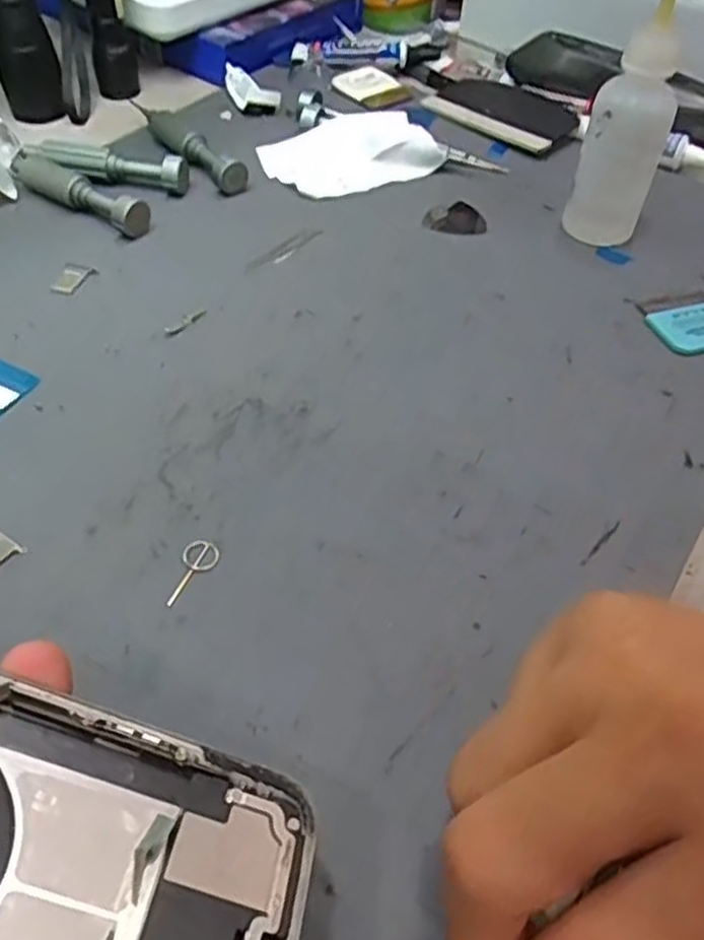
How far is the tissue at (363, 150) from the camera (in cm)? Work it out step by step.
Edge pixels: (266, 175), (431, 134)
Actual size across the line of sight ≈ 9.0 cm
Apparent size = √((431 − 266)² + (175 − 134)²) = 170 px
Focal length ≈ 750 px
Distance = focal length × actual size / apparent size = 750 × 9.0 / 170 = 39.7 cm
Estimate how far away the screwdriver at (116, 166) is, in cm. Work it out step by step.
Edge pixels: (25, 147), (189, 177)
Actual size across the line of sight ≈ 8.4 cm
Apparent size = √((189 − 25)² + (177 − 147)²) = 167 px
Distance = focal length × actual size / apparent size = 750 × 8.4 / 167 = 37.7 cm
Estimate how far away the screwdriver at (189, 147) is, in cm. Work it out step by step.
Edge pixels: (133, 100), (245, 191)
Actual size across the line of sight ≈ 7.7 cm
Apparent size = √((245 − 133)² + (191 − 100)²) = 144 px
Distance = focal length × actual size / apparent size = 750 × 7.7 / 144 = 40.1 cm
